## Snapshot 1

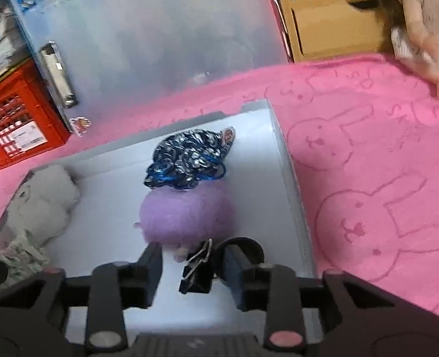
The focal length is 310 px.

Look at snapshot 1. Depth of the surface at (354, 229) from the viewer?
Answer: 20 cm
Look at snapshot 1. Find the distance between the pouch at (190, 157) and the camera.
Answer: 25 cm
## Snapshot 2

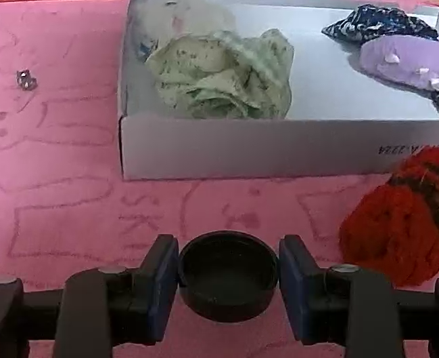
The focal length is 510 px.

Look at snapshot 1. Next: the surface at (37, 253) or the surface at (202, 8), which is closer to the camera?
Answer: The surface at (37, 253)
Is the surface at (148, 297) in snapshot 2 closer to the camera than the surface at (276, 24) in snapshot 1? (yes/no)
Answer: Yes
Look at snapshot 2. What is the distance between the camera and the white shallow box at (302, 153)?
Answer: 25 cm
